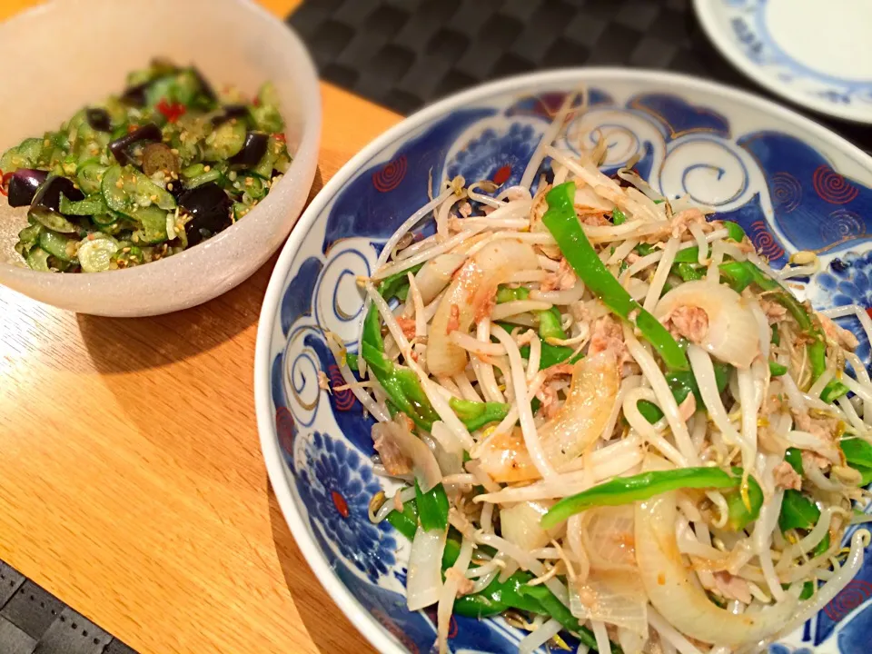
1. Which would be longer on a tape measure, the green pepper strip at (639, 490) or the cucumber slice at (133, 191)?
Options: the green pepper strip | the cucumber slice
the green pepper strip
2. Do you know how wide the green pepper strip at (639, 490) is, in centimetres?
0.8 cm
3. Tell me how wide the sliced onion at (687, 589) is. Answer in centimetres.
1.5 cm
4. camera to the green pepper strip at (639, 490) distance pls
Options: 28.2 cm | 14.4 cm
28.2 cm
